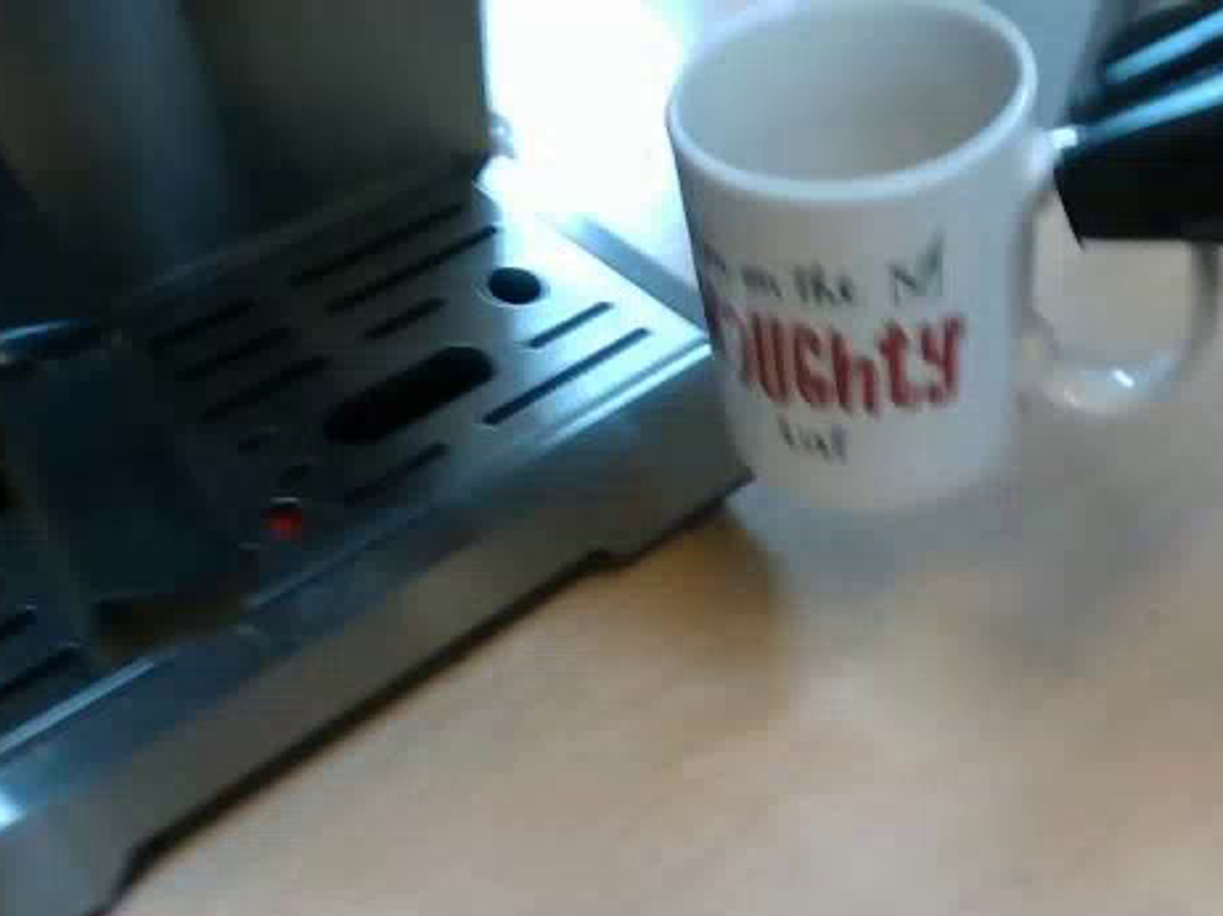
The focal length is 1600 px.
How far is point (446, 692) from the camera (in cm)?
44.4
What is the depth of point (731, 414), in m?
0.397
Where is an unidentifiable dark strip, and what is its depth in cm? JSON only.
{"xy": [588, 364], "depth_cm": 46.1}
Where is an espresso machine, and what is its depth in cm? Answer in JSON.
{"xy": [281, 403], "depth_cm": 43.0}
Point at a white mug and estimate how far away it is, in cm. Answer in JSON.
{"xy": [864, 276], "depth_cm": 33.4}
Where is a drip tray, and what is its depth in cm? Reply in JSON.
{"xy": [440, 411], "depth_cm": 43.8}
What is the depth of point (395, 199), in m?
0.498
